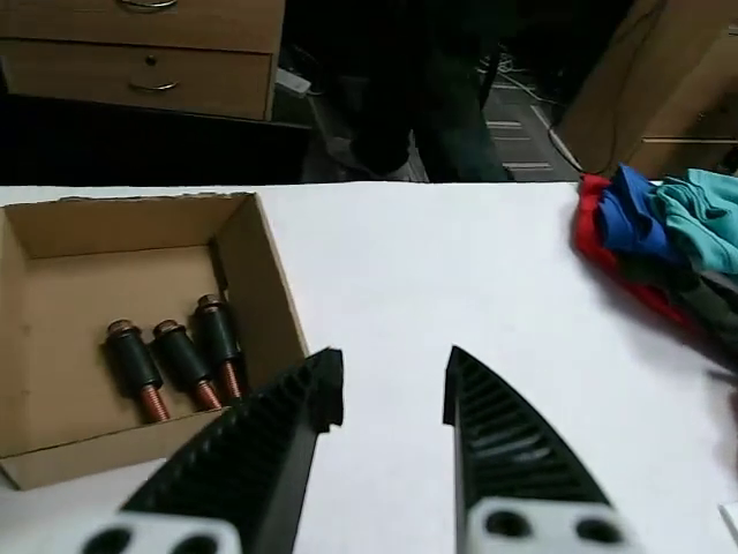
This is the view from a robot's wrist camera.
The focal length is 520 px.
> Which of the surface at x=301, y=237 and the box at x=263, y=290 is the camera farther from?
surface at x=301, y=237
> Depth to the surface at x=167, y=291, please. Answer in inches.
14.4
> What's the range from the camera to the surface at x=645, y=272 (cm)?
44.7
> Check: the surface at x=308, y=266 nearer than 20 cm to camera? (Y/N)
N
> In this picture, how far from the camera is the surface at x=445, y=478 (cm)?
33.5
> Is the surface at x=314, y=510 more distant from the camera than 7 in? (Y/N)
Y
